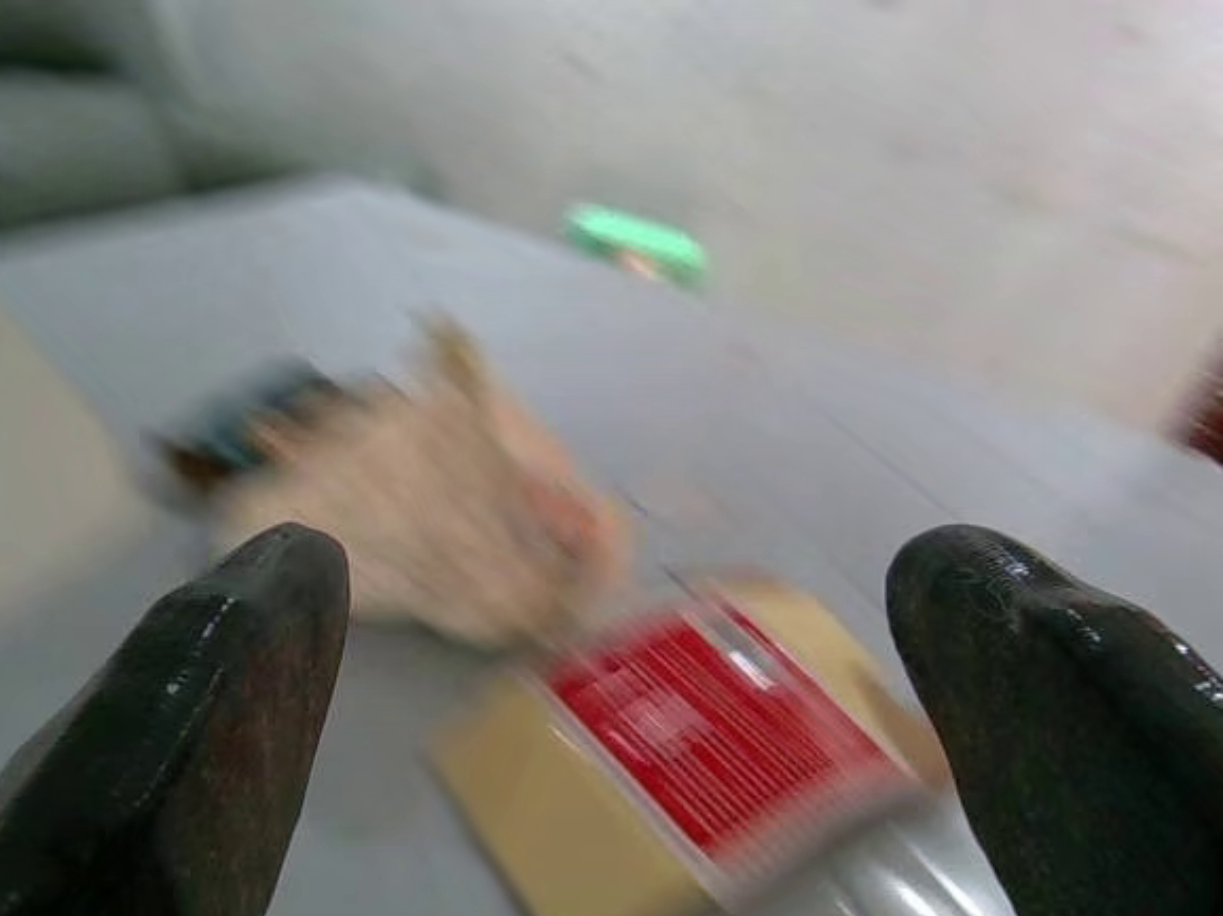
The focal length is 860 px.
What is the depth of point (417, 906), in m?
0.189
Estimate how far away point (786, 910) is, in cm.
20.7
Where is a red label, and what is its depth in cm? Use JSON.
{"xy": [718, 724], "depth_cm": 23.5}
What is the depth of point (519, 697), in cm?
24.1
